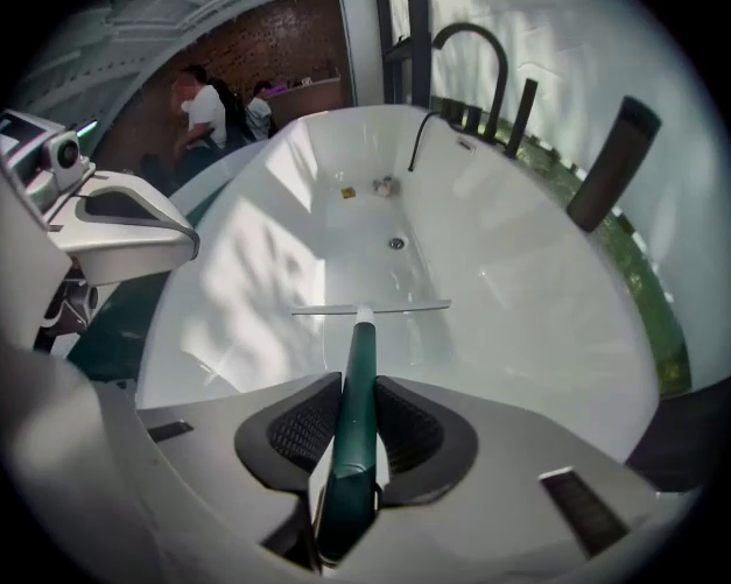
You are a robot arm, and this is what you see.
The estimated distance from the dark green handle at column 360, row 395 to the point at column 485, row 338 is 41.6 centimetres.
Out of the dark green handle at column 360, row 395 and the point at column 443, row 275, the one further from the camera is the point at column 443, row 275.
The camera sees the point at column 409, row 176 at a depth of 72.1 centimetres.
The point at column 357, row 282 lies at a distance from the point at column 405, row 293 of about 17.8 centimetres.
